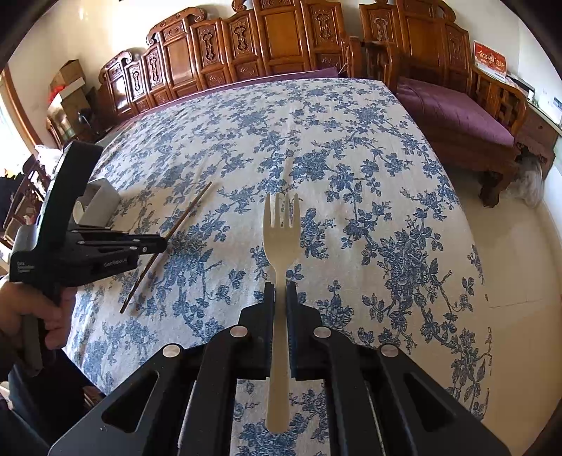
the surface at [152, 207] distance from lens = 29 cm
distance from camera to the surface at [369, 288] = 17 cm
foreground pick, the surface at [207, 67] vs the surface at [289, 93] = the surface at [289, 93]
less depth (the surface at [315, 343] vs the surface at [194, 229]) = the surface at [315, 343]
depth at the surface at [442, 284] = 15 cm
the surface at [207, 67] / the surface at [289, 93] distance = 102 cm
